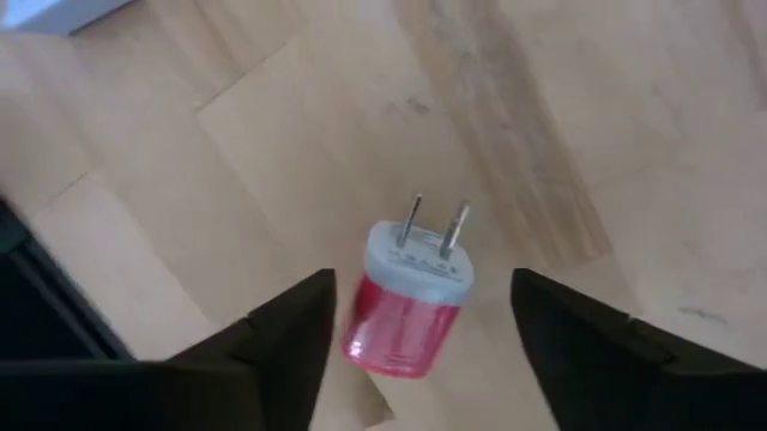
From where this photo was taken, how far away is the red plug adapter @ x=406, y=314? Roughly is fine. Maybe 9 cm.
